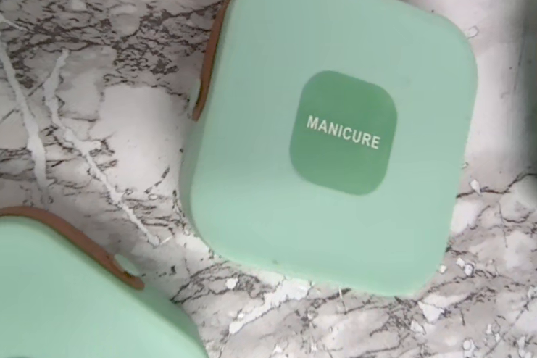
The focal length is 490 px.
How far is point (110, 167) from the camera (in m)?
0.187
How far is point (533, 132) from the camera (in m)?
0.229
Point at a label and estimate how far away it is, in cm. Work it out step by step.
Location: (346, 111)
Edges: (329, 187), (357, 78)
Span in the image = sqrt((357 - 329)^2 + (187 - 78)^2) = 113 px
Actual span: about 3.9 cm
Depth = focal length * actual span / span in the image = 490 * 3.9 / 113 = 16.9 cm
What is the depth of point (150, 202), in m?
0.190
